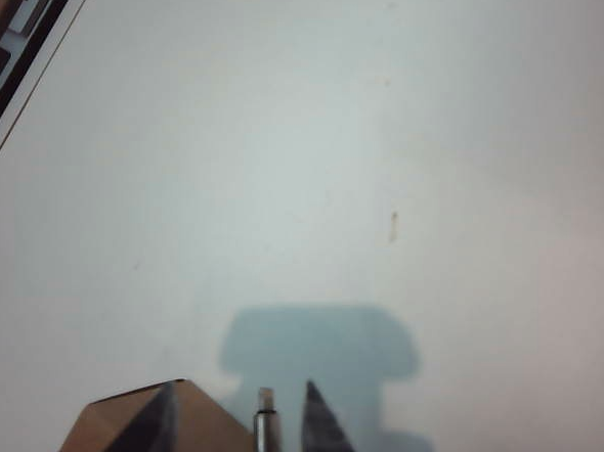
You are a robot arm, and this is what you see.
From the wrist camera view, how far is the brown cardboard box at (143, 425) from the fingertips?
Looks like 2.0 centimeters.

